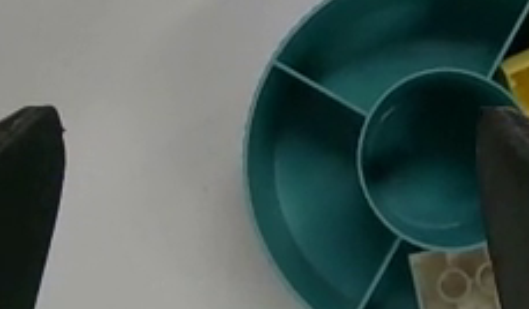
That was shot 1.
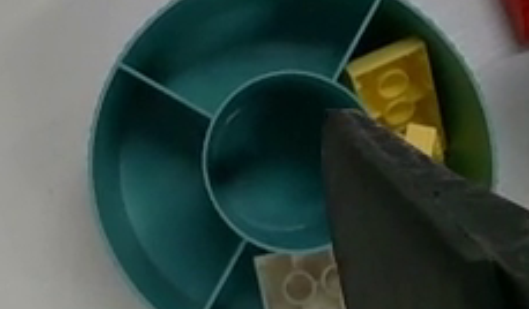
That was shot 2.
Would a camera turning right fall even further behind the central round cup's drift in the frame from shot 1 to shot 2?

yes

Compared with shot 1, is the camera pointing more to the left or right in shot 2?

right

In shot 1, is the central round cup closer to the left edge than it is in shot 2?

no

